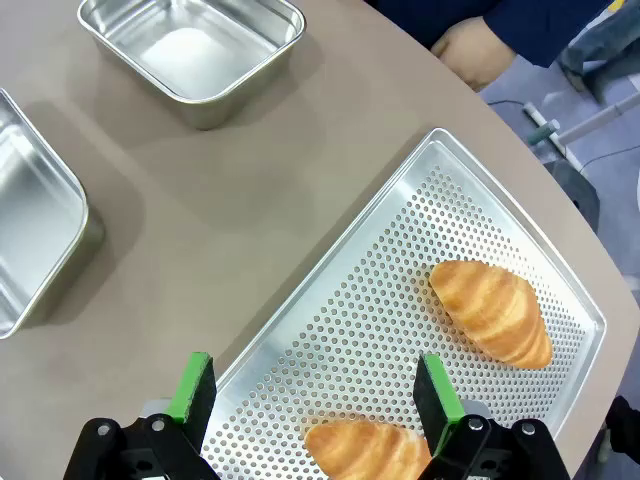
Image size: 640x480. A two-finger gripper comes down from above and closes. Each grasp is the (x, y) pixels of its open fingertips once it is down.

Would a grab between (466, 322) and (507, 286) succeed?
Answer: No

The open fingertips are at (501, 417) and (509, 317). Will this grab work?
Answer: No

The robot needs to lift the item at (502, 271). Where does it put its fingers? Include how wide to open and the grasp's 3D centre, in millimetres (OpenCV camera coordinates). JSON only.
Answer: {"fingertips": [[495, 262], [495, 370]], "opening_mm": 90, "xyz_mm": [145, 57, 270]}

